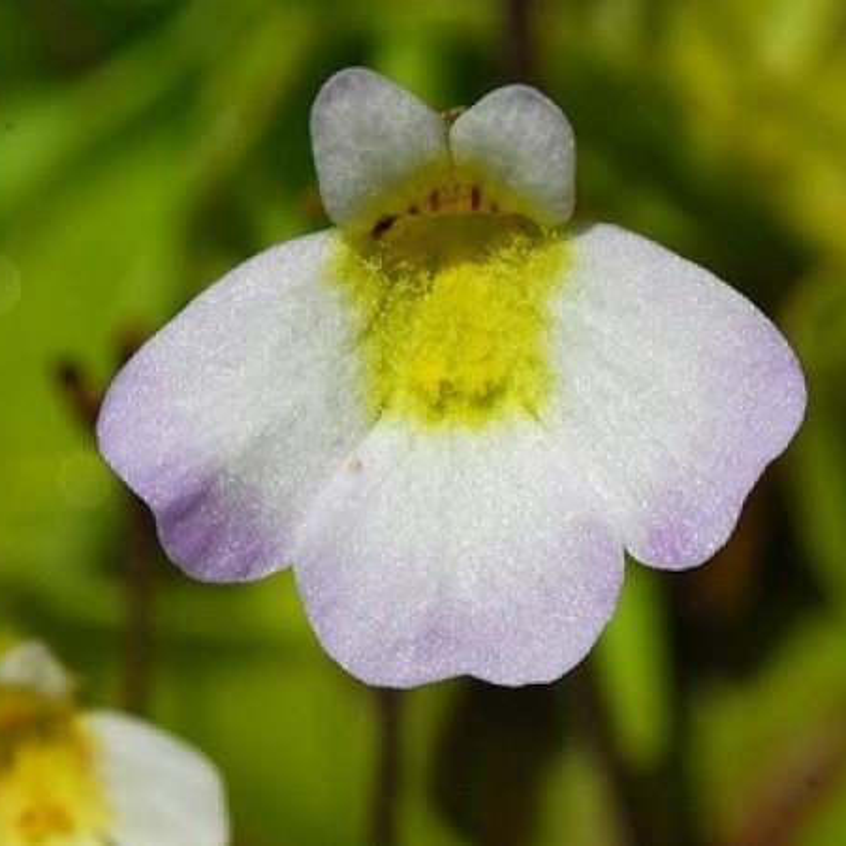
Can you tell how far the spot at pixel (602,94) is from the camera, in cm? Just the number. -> 9.6
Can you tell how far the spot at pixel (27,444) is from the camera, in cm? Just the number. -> 10.4
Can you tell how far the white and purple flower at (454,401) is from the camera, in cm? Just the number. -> 7.5
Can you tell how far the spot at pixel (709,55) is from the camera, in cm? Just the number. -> 9.7
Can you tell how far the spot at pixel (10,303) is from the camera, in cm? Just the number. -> 10.4
